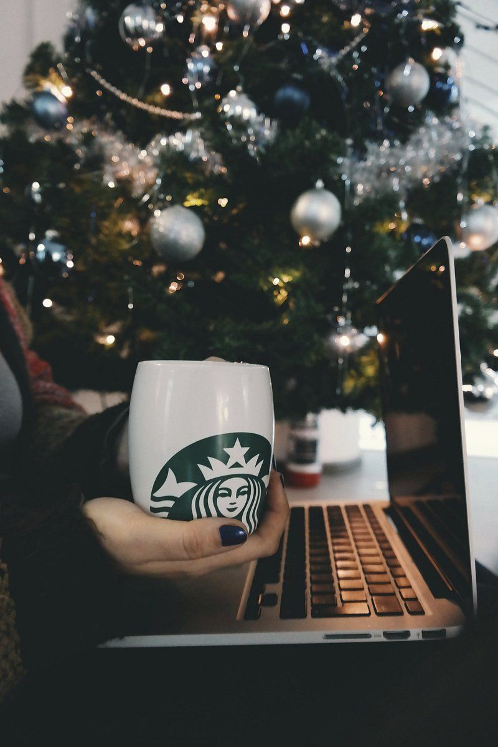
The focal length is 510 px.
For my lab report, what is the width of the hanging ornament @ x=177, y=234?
approximately 0.074 metres
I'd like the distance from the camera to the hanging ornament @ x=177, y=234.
approximately 0.683 metres
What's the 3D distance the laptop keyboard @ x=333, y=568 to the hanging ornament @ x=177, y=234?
approximately 0.487 metres
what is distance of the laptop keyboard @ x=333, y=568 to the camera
approximately 0.351 metres
